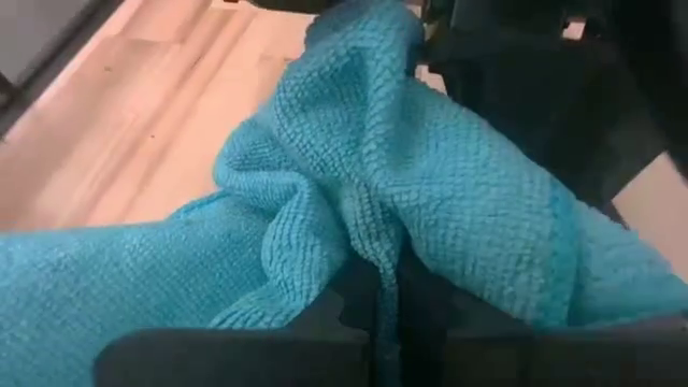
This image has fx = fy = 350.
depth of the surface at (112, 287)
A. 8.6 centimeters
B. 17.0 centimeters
A
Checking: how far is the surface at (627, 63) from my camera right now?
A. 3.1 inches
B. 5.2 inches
A
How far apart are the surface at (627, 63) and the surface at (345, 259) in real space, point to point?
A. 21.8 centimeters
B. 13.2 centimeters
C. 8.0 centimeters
C
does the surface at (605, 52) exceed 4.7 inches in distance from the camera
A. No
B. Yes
A
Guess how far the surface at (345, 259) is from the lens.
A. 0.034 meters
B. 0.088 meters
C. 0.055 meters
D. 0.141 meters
B
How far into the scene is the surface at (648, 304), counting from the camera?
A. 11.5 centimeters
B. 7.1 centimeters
B
